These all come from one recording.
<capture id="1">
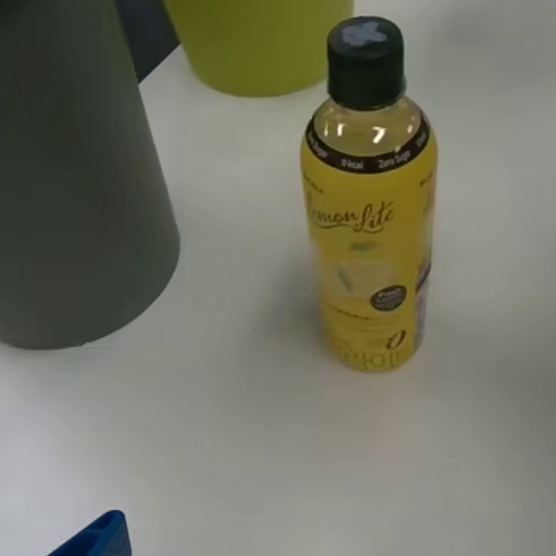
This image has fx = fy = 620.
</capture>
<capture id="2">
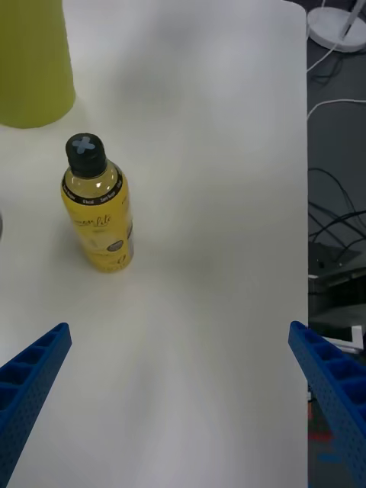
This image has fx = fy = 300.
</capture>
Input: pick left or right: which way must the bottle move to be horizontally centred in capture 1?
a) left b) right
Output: a)
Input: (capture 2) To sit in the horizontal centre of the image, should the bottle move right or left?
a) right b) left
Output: a)
